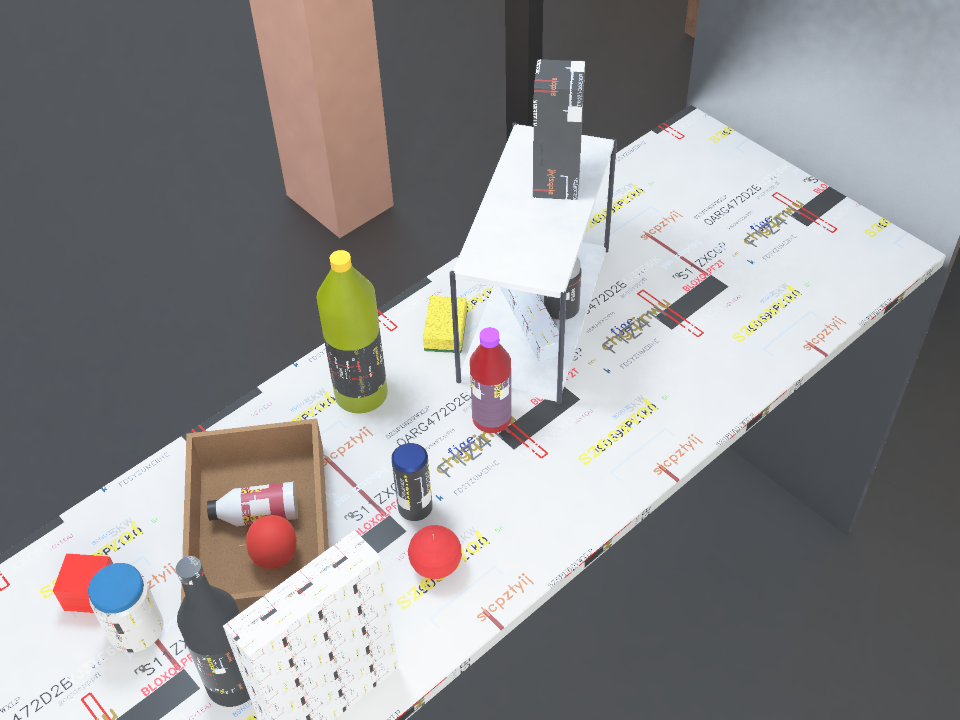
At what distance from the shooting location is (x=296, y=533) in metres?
1.827

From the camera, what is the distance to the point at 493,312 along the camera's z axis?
6.891 ft

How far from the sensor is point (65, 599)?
172.7 centimetres

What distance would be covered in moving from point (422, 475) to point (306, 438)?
0.783ft

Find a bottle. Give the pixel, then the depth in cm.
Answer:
(209, 634), 150.8 cm

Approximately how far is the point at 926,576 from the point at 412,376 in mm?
1450

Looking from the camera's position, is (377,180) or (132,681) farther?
(377,180)

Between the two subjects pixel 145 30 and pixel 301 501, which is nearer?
pixel 301 501

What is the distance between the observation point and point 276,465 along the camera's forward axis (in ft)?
6.267

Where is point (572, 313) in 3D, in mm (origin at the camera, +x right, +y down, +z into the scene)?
(157, -79, 2072)

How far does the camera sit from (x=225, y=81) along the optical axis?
13.396 ft

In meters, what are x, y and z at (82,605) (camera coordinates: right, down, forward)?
(-0.567, 0.350, 1.736)

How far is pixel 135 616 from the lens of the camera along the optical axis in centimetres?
164.4

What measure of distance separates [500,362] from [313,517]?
0.368 m

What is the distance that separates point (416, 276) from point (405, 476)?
1.764 metres

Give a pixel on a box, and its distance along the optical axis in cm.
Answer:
(534, 322), 203.2 cm

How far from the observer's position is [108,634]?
1676 mm

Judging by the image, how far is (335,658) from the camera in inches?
60.42

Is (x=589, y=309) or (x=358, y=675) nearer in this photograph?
(x=358, y=675)
